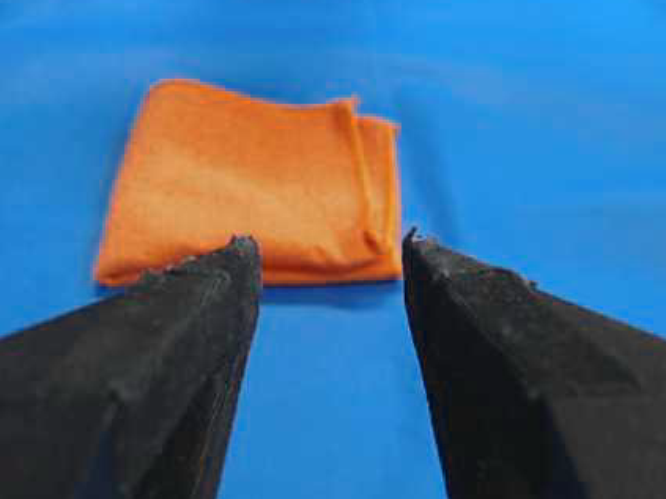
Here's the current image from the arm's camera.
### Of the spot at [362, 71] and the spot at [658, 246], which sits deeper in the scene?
spot at [362, 71]

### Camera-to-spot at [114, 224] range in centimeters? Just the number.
49.5

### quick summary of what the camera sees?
Two dark gripper fingers point toward a folded orange cloth lying on a blue surface.

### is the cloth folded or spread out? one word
Folded

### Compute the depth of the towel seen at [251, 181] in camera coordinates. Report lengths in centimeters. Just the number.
53.8

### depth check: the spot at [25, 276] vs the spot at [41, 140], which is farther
spot at [41, 140]

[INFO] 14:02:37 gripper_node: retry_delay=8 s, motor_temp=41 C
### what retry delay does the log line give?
8 s

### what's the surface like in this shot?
It's a plain, smooth blue surface.

